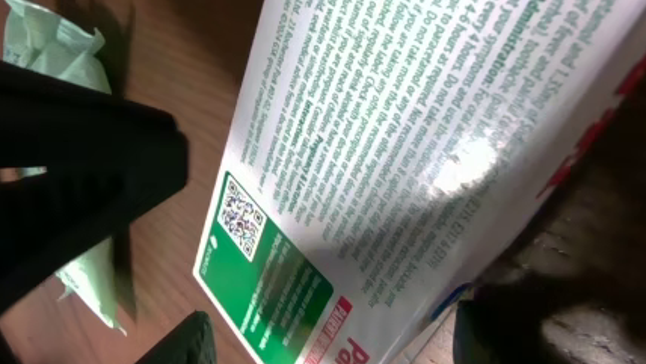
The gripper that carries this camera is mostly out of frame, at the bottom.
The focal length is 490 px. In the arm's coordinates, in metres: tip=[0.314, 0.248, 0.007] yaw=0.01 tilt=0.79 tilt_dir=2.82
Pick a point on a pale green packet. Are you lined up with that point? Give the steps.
Pale green packet: at (49, 46)
Spot straight below the gripper: (323, 349)
Gap right in the image ~ -0.143 m
Gap up in the image ~ 0.061 m
Image right, in the arm's axes = (cos(yaw), sin(yaw)) = (cos(0.01), sin(0.01)) = (1.000, 0.010)
Image up, in the arm's axes = (-sin(yaw), cos(yaw)) = (-0.010, 1.000)
Move = gap right * image right + gap up * image up = -0.143 * (1.000, 0.010) + 0.061 * (-0.010, 1.000) = (-0.144, 0.060) m
Goal = tip + move = (0.314, 0.248) + (-0.144, 0.060) = (0.170, 0.308) m
Length of the move = sqrt((-0.144)**2 + 0.060**2) = 0.156 m
Lined up (within 0.02 m)? 0.156 >= 0.02, so no
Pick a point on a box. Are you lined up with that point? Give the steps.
Box: at (471, 18)
Spot straight below the gripper: (323, 349)
Gap right in the image ~ 0.027 m
Gap up in the image ~ 0.059 m
Image right, in the arm's axes = (cos(yaw), sin(yaw)) = (cos(0.01), sin(0.01)) = (1.000, 0.010)
Image up, in the arm's axes = (-sin(yaw), cos(yaw)) = (-0.010, 1.000)
Move = gap right * image right + gap up * image up = 0.027 * (1.000, 0.010) + 0.059 * (-0.010, 1.000) = (0.026, 0.059) m
Goal = tip + move = (0.314, 0.248) + (0.026, 0.059) = (0.340, 0.307) m
Length of the move = sqrt(0.026**2 + 0.059**2) = 0.064 m
Lined up (within 0.02 m)? 0.064 >= 0.02, so no
